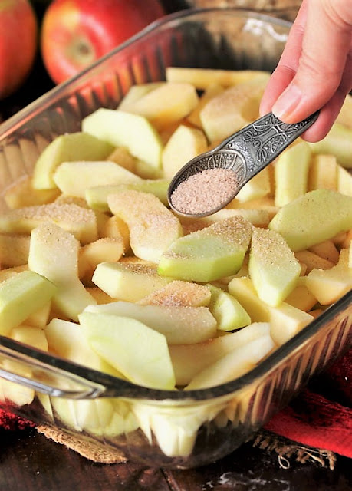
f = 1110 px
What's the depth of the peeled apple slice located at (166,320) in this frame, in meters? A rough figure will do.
0.43 meters

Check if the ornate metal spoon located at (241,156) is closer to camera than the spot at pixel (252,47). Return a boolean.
true

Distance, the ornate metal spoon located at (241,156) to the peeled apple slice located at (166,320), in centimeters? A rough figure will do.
9 centimeters

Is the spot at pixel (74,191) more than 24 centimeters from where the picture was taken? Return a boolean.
true

